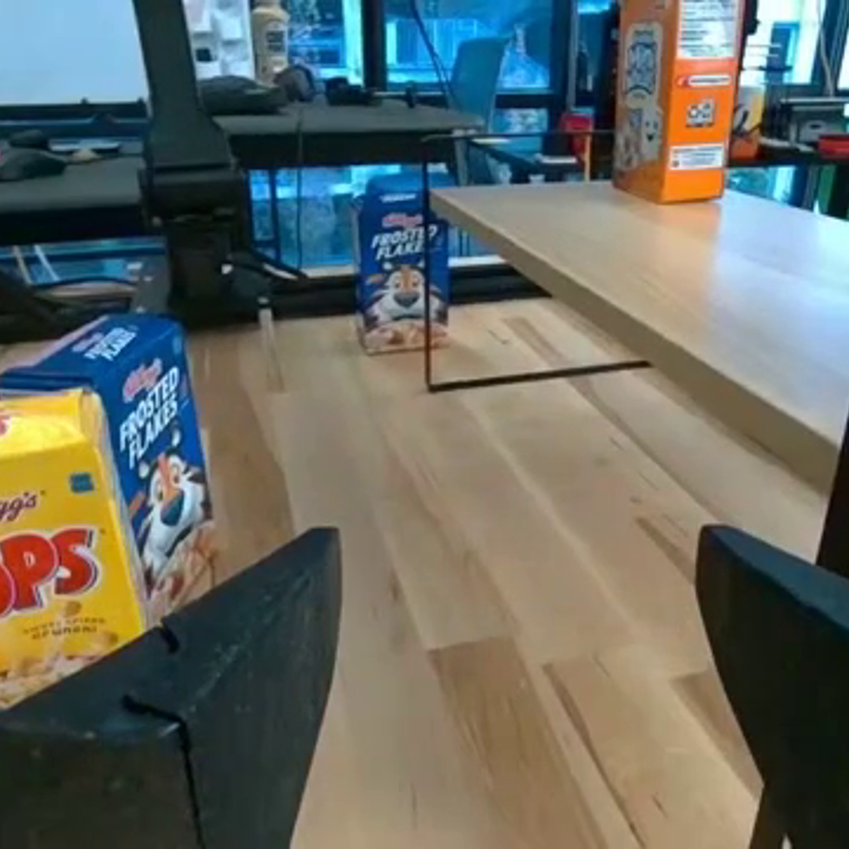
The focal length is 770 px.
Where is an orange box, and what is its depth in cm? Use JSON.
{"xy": [680, 34], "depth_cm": 42.0}
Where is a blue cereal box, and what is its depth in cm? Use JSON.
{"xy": [119, 357], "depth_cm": 29.8}
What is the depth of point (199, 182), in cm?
64.2
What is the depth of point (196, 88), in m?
0.646
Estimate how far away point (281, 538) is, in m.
0.403
